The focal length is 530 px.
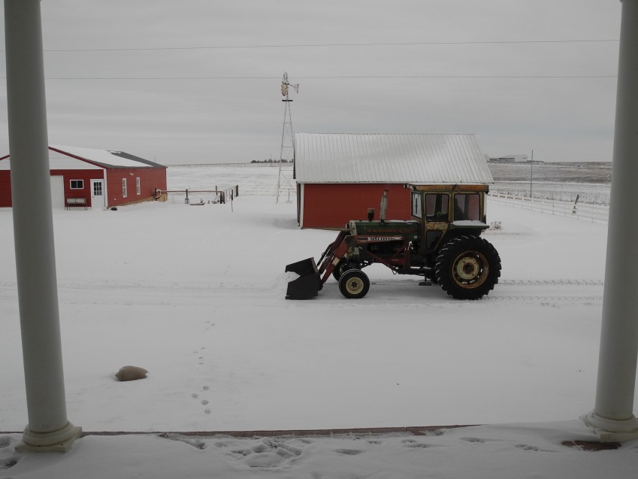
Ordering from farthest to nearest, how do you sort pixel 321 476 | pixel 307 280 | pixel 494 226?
pixel 494 226 → pixel 307 280 → pixel 321 476

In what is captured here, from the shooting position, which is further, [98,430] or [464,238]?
[464,238]

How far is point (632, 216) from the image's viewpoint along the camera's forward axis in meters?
3.74

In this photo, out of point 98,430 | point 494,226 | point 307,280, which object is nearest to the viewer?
point 98,430

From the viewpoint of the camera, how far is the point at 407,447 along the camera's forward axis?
3.91 m

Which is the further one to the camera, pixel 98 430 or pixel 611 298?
pixel 98 430

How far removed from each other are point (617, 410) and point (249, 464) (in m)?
2.70

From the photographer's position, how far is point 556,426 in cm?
416

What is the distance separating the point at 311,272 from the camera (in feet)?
35.5

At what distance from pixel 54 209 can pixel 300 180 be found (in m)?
14.7

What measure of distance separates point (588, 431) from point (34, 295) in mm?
4114

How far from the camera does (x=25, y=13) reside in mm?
3394

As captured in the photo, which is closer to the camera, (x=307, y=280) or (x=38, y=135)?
(x=38, y=135)

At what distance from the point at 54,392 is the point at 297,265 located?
25.0 feet

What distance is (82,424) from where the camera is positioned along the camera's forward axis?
5006 millimetres

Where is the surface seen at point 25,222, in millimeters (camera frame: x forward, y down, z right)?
(3566, -111, -1962)

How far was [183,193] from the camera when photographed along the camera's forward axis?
4375cm

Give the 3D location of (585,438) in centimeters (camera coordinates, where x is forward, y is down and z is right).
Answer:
(396, 147, 197)

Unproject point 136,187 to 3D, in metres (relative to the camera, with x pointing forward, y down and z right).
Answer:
(33.06, -3.22, -11.32)

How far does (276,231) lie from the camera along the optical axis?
20382 millimetres

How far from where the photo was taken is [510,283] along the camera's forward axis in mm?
11829

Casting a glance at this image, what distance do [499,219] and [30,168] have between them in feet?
80.5

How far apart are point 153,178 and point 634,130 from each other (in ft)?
119
